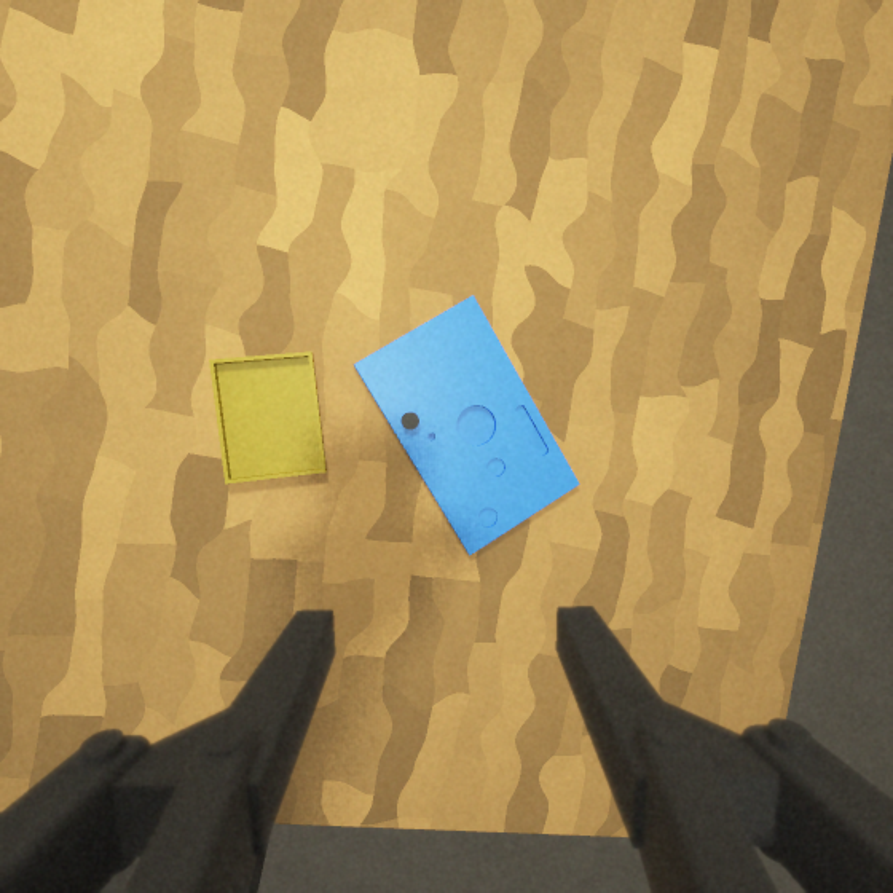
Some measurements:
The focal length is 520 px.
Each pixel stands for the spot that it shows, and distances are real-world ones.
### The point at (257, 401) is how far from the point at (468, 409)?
17.0 centimetres

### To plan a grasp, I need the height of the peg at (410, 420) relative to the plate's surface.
0.7 centimetres

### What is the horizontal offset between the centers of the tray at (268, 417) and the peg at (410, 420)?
11.0 centimetres

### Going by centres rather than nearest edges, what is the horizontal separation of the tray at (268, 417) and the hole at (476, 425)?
16.6 centimetres

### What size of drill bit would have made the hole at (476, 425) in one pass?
3.4 centimetres

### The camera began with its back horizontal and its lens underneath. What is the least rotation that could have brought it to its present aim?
10°

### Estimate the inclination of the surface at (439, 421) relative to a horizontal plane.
0°

